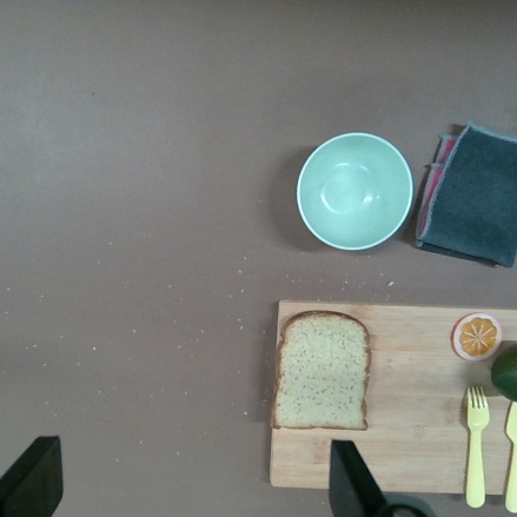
<question>Turning the image 90 degrees counterclockwise, in which half would the green bowl near <353, 181> land, top or bottom?</question>
<answer>top</answer>
<question>Sweeping sideways from the photo's centre, which direction gets you to the edge without ever passing the wooden cutting board near <413, 442>, right or left?</question>
<answer>left</answer>
